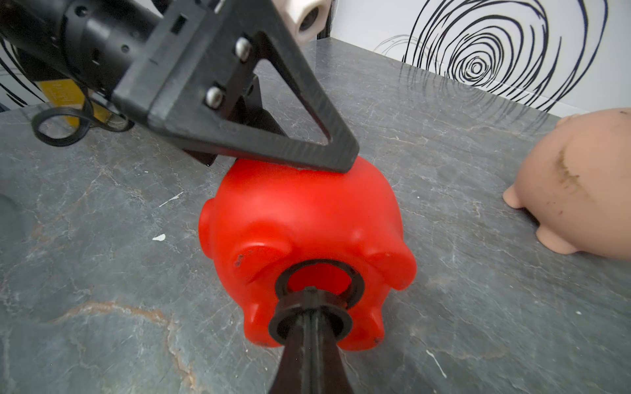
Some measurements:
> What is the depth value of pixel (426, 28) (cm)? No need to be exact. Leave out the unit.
50
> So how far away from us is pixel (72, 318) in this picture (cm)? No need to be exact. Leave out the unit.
15
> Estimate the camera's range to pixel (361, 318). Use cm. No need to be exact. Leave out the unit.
11
